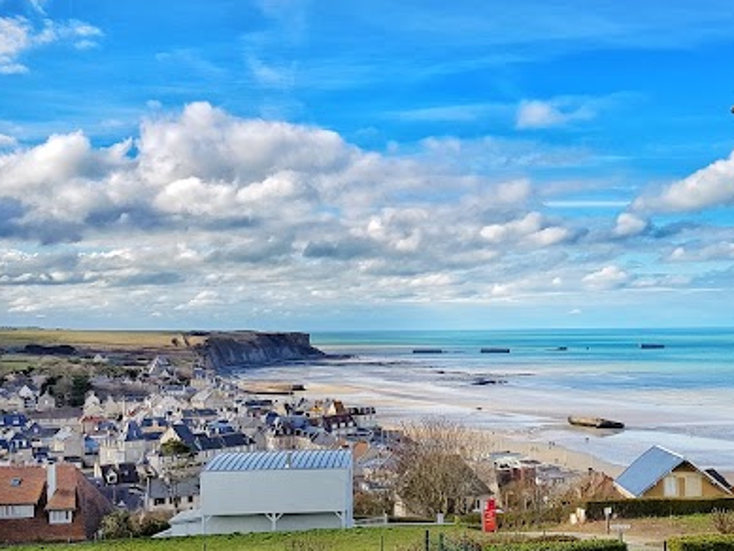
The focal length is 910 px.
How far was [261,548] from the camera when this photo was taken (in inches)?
1153

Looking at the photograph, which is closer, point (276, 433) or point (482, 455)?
point (482, 455)

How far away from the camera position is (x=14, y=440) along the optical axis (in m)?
71.2

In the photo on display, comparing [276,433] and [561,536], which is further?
[276,433]

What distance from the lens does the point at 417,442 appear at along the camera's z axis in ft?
156

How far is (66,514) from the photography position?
44.3 metres

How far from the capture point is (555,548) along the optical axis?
58.3ft

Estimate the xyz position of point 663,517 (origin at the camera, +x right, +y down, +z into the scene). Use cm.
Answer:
(1061, 872, 3162)

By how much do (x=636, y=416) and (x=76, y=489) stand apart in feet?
157

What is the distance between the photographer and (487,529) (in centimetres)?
2658

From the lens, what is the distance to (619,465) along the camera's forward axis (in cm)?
5063

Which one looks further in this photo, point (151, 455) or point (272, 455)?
point (151, 455)

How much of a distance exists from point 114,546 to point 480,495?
17.1m

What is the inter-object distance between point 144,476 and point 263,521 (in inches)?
987

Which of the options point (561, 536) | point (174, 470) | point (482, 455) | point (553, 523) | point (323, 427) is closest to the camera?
point (561, 536)

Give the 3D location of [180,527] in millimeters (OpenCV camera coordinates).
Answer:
(-7336, 9988, 36649)

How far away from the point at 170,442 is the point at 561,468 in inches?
1198

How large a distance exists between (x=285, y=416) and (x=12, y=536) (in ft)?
120

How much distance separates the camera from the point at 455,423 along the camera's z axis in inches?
2781

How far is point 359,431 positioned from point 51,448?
77.1 feet

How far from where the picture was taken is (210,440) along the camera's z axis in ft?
213

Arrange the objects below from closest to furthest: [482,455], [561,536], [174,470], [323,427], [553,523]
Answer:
1. [561,536]
2. [553,523]
3. [482,455]
4. [174,470]
5. [323,427]

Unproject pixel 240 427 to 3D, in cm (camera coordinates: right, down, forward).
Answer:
(-974, 1187, 7197)
